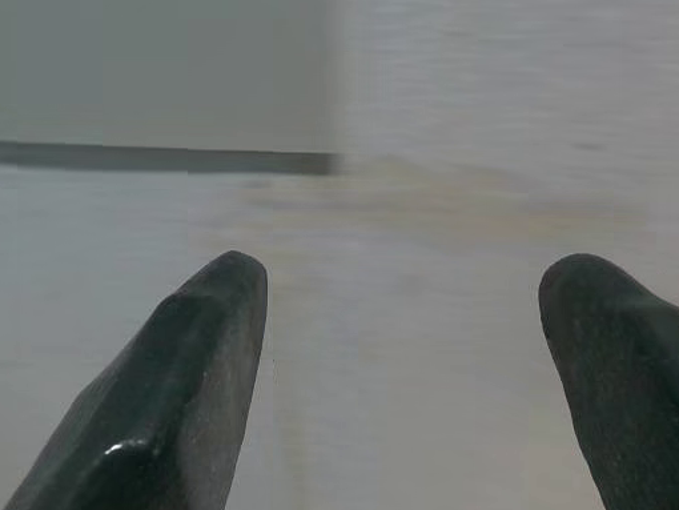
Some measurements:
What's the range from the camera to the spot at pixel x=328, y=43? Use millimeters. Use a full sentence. The spot at pixel x=328, y=43 sits 196 mm from the camera.
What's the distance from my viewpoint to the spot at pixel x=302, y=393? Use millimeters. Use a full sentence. The camera sees the spot at pixel x=302, y=393 at a depth of 268 mm.
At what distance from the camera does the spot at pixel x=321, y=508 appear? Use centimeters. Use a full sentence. The spot at pixel x=321, y=508 appears at a camera distance of 30.0 cm.
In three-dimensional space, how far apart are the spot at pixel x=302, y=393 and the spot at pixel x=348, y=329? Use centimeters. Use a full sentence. Measured point to point, the spot at pixel x=302, y=393 and the spot at pixel x=348, y=329 are 4.6 cm apart.
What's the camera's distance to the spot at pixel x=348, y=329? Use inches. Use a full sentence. The depth of the spot at pixel x=348, y=329 is 9.7 in.
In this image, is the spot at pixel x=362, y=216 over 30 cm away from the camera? no
